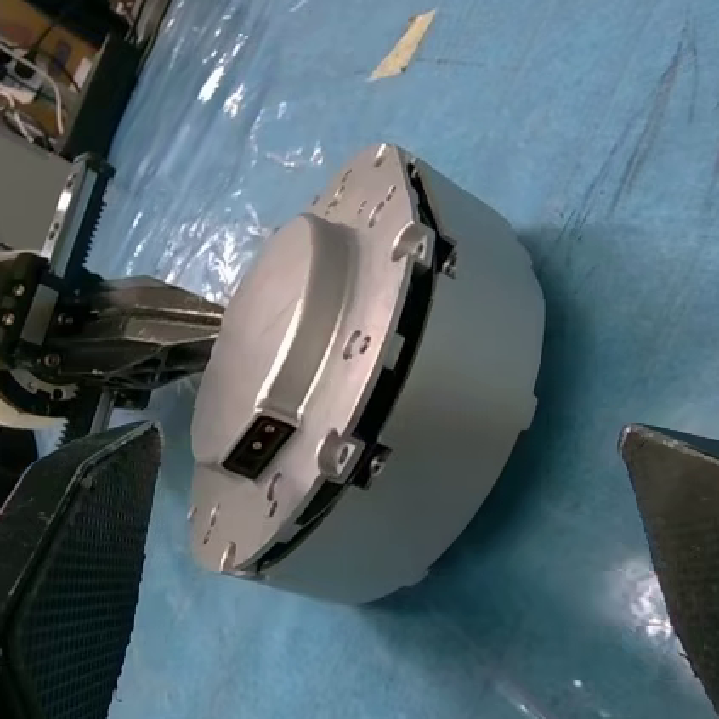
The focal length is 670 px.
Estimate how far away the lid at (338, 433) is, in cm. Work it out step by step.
Physical size ≈ 8.3 cm
Endpoints: (254, 578), (476, 198)
Apparent size = √((476 - 254)² + (578 - 198)²) = 440 px
Depth = focal length × physical size / apparent size = 670 × 8.3 / 440 = 12.6 cm
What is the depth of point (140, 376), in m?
0.20
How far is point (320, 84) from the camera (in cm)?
29.1
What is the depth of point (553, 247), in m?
0.14
